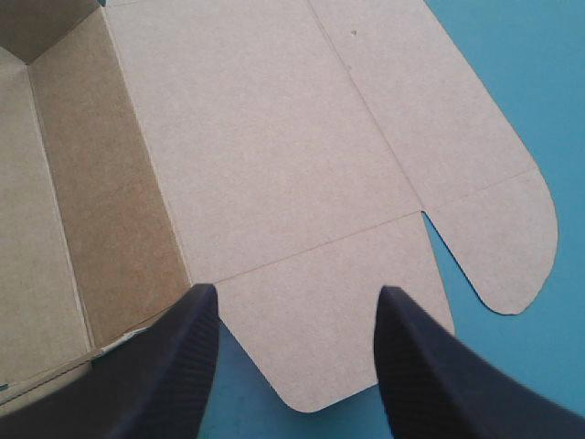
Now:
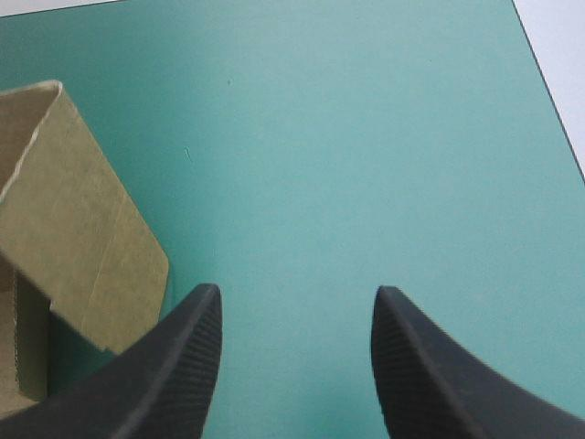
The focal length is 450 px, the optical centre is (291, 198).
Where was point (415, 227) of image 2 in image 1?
[460, 165]
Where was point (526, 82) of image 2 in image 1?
out of view
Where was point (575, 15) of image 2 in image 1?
out of view
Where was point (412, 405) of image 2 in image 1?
on the gripper
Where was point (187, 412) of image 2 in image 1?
on the gripper
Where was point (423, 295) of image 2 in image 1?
[464, 235]
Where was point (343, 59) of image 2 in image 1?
out of view
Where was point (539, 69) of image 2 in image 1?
out of view
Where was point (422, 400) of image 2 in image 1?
on the gripper
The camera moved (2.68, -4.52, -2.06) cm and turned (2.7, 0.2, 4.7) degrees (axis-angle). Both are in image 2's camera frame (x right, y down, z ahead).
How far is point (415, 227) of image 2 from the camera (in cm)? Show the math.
Same point in image 1: (460, 165)
Lens distortion: small
Corrected for the turn = (460, 165) rotated by (-2.7, -0.2, -4.7) degrees = (455, 173)
Disparity in y = 173 - 227 = -54 px
Pixels from centre = 173 - 198 = -25 px
Depth = (focal length * move down - pixels from centre * move ahead) / disparity = (450 * (-4.52) - (-25) * (-2.06)) / (-54) = (-2034 - 51.5) / (-54) = -2085.5 / (-54) = 38.6 cm
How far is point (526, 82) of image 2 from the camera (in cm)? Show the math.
Same point in image 1: out of view, so can't triangulate
Depth by eye ~ 43.9 cm
